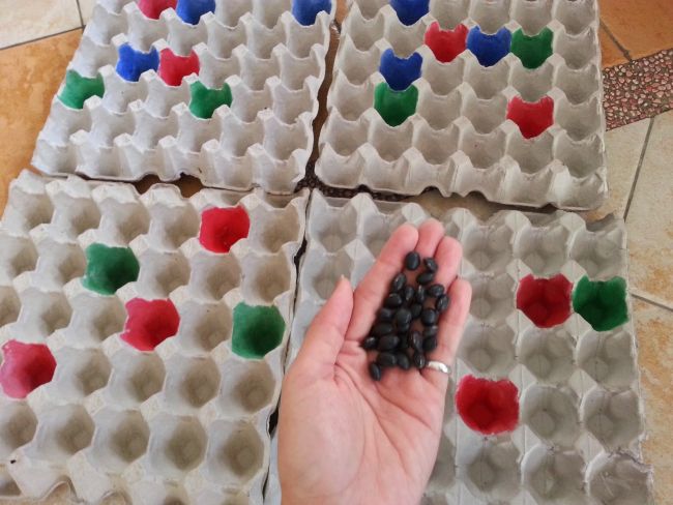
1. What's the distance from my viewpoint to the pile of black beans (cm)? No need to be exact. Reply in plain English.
The camera's distance to the pile of black beans comes out to 53 cm.
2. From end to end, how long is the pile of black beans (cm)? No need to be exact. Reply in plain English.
Measured along its longest side, the pile of black beans is about 8 cm.
